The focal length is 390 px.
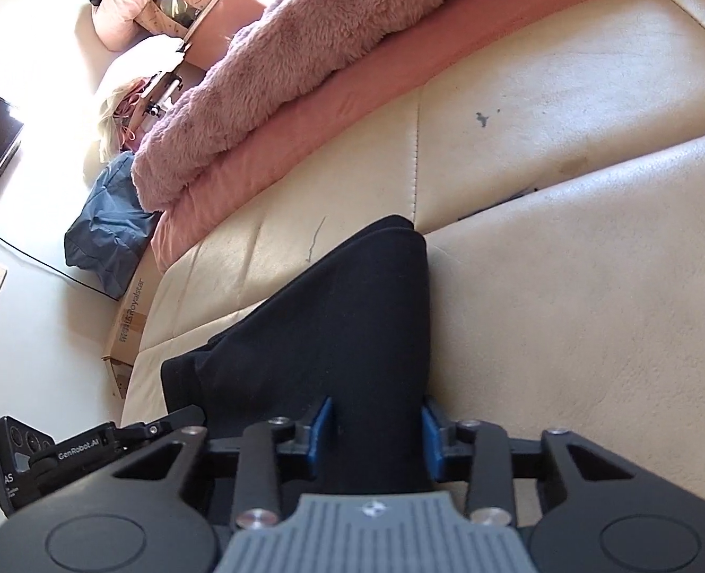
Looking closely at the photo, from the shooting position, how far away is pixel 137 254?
125.1 cm

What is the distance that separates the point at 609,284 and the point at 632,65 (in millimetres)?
126

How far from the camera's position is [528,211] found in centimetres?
16.5

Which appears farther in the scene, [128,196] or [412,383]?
[128,196]

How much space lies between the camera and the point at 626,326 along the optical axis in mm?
113

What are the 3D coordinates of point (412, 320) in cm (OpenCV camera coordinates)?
(2.4, 1.3, 15.5)

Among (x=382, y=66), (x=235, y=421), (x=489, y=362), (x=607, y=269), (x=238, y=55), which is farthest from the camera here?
(x=238, y=55)

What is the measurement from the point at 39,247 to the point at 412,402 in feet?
5.320

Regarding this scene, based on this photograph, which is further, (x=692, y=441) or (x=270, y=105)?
(x=270, y=105)

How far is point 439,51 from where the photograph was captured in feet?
0.927

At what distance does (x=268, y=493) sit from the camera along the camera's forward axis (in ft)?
0.206

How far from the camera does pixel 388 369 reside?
14.4 centimetres

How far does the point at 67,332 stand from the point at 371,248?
148.9cm

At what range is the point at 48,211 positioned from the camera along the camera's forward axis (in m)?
1.221

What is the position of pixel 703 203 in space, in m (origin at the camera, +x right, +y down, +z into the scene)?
(0.128, -0.034, 0.101)

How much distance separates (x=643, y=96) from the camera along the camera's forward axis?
13.4cm

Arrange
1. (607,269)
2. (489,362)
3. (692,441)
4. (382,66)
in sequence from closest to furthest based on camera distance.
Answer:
(692,441) < (607,269) < (489,362) < (382,66)

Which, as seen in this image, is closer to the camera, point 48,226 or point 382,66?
point 382,66

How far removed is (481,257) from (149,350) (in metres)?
0.568

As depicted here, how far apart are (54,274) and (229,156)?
3.931 feet

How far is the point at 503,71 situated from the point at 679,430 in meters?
0.226

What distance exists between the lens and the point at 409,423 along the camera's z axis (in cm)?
13.2

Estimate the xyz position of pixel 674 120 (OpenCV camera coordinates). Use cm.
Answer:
(13.7, -7.6, 11.8)
